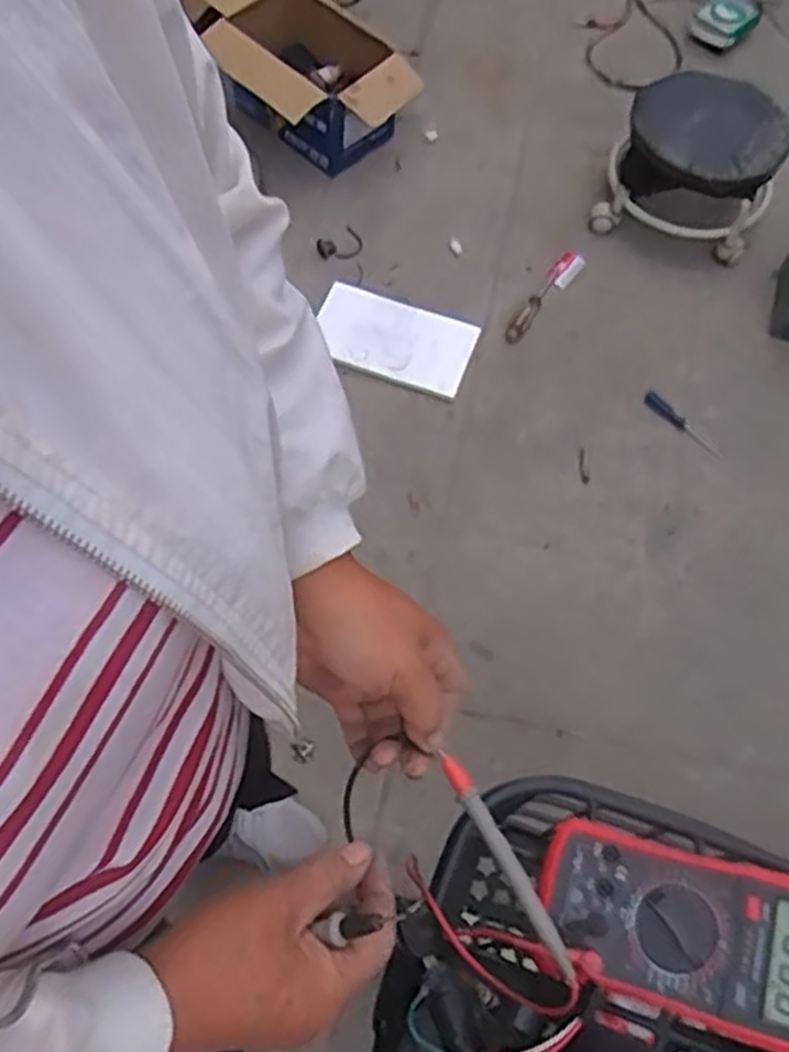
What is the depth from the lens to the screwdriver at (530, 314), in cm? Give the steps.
Edge pixels: (549, 279), (507, 344)
Actual size parallel to the image plane ≈ 15.0 cm
Size in pixels = √((549 - 507)² + (344 - 279)²) = 77 px
Focal length ≈ 860 px
Depth = focal length · actual size / size in pixels = 860 · 15.0 / 77 = 167.5 cm
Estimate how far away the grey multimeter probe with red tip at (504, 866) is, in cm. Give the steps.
Edge pixels: (442, 751), (578, 983)
Actual size parallel to the image plane ≈ 14.3 cm
Size in pixels = √((578 - 442)² + (983 - 751)²) = 269 px
Depth = focal length · actual size / size in pixels = 860 · 14.3 / 269 = 45.7 cm
